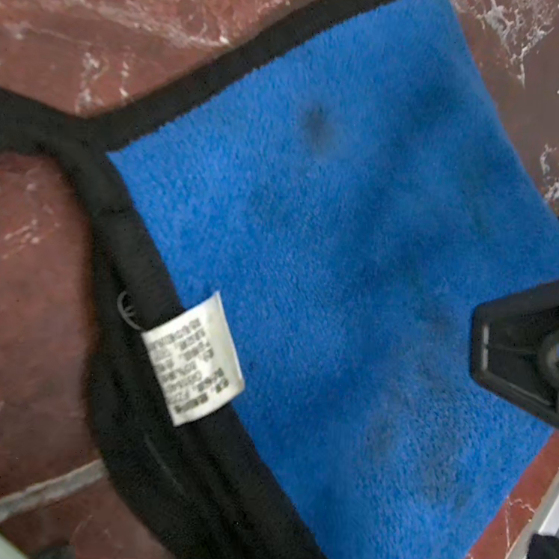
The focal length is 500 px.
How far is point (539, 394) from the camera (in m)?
0.096
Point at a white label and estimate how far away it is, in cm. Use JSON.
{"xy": [191, 345], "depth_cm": 11.2}
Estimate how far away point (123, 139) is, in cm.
11.8
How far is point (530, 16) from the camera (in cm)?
21.0
